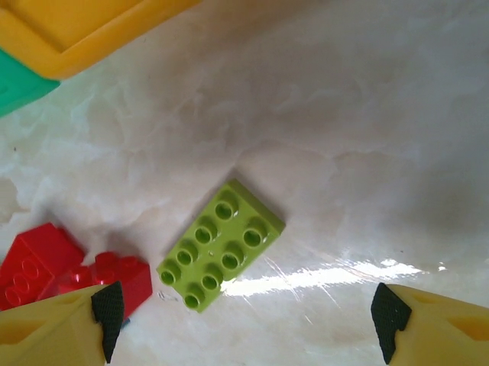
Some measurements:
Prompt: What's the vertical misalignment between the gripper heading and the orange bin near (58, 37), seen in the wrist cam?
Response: up by 7.4 centimetres

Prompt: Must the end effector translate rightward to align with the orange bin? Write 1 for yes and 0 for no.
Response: 0

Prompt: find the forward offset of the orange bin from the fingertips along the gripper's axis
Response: 4.2 centimetres

